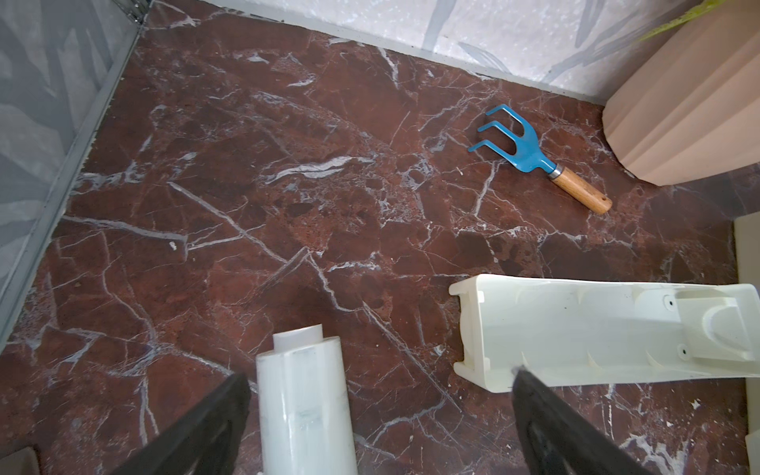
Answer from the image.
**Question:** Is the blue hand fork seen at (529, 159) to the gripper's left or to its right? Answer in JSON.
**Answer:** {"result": "right"}

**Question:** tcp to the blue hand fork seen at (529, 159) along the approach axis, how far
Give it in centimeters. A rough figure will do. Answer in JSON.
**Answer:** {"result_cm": 28}

